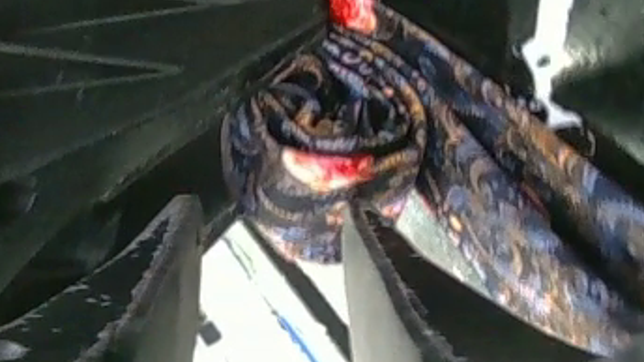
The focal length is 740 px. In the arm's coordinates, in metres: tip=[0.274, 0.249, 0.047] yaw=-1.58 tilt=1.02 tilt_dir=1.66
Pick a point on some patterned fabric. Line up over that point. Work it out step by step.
Patterned fabric: pixel (375, 115)
Spot straight below the gripper: (424, 123)
Gap right in the picture ≈ -0.004 m
Gap up in the picture ≈ 0.007 m
Picture right, in the arm's axes = (cos(yaw), sin(yaw)) = (cos(-1.58), sin(-1.58)) = (-0.009, -1.000)
Picture up, in the arm's axes = (-sin(yaw), cos(yaw)) = (1.000, -0.009)
Move = gap right · picture right + gap up · picture up = -0.004 · (-0.009, -1.000) + 0.007 · (1.000, -0.009) = (0.007, 0.004) m
Goal = tip + move = (0.274, 0.249) + (0.007, 0.004) = (0.281, 0.253) m
Length of the move = √(0.007² + 0.004²) = 0.008 m
Lined up before the move (within 0.02 m)? 0.008 < 0.02, so yes
